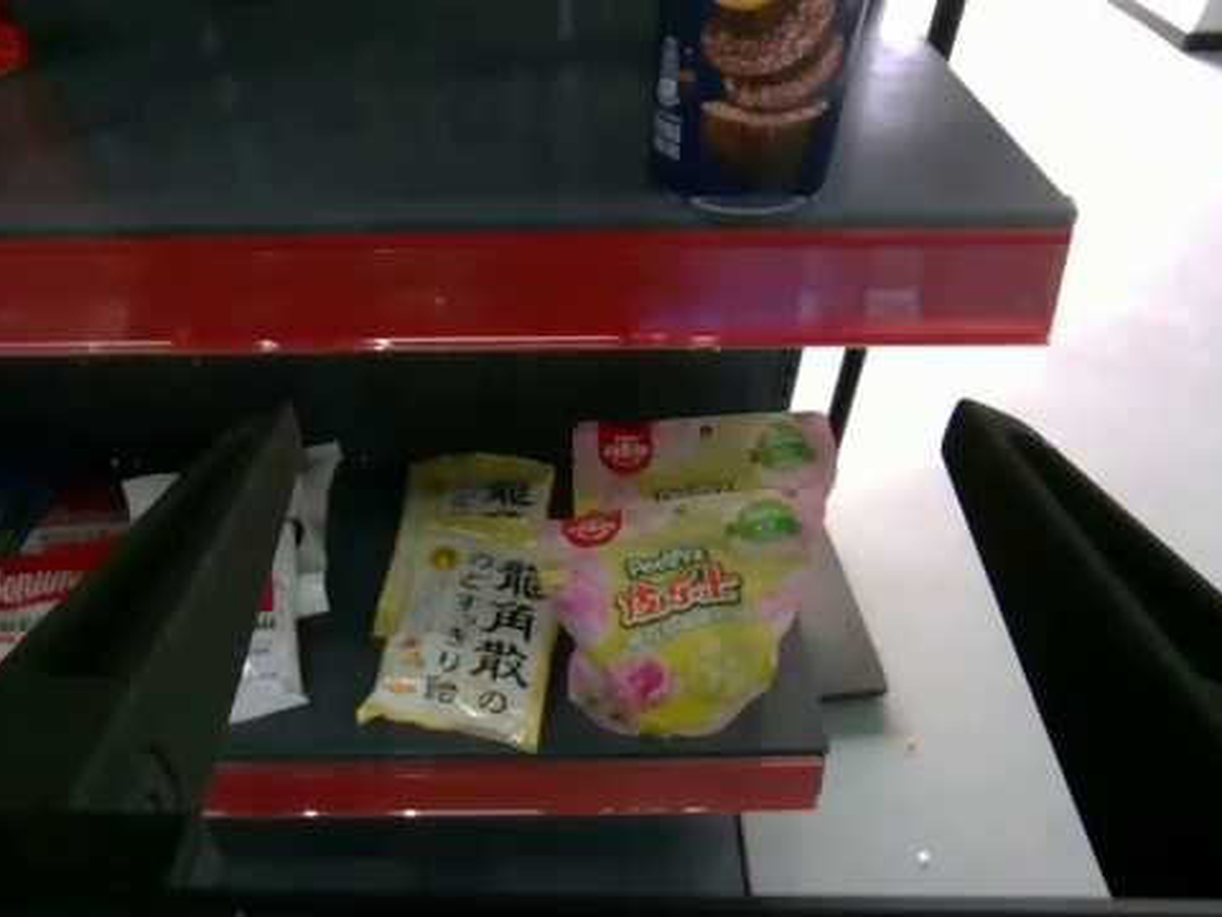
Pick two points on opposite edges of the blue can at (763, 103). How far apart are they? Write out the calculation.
Actual size ~ 5.9 cm
Edges: (654, 96), (840, 108)
Apparent size = sqrt((840 - 654)**2 + (108 - 96)**2) = 186 px
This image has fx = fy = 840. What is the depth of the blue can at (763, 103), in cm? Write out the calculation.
Depth = focal length * actual size / apparent size = 840 * 5.9 / 186 = 26.6 cm
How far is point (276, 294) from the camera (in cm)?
28.7
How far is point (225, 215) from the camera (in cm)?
29.0
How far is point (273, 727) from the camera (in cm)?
61.4
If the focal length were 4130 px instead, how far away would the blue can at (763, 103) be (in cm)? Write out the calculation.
Depth = focal length * actual size / apparent size = 4130 * 5.9 / 186 = 131.0 cm
